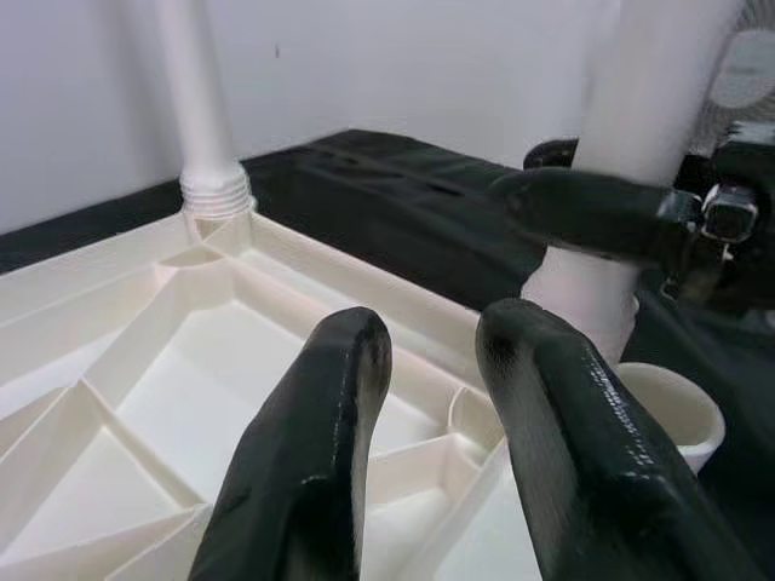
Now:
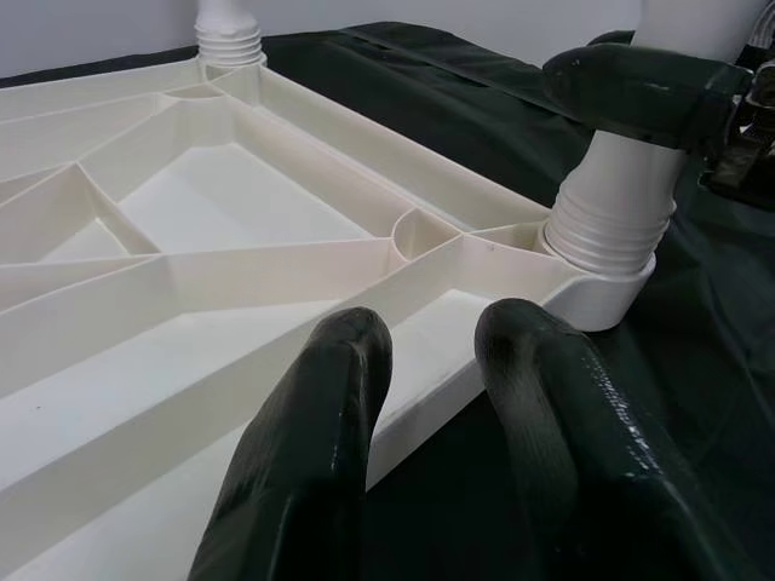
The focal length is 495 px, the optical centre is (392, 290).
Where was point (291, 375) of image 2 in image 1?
on the gripper
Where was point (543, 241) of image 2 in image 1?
hidden
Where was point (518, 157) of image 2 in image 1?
[517, 275]
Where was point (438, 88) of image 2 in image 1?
[418, 203]
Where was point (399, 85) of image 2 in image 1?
[379, 204]
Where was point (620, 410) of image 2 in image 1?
on the gripper
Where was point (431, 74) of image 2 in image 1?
[406, 187]
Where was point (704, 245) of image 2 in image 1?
[716, 352]
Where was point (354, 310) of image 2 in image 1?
on the gripper
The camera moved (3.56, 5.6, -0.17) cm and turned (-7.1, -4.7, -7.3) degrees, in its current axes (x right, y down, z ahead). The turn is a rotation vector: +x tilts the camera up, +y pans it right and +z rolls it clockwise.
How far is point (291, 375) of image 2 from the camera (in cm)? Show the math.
In image 1: it moves with the camera, so can't triangulate
Depth by eye: about 7.1 cm
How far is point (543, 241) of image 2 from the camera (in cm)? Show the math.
In image 1: hidden, so can't triangulate
Depth by eye: about 22.9 cm
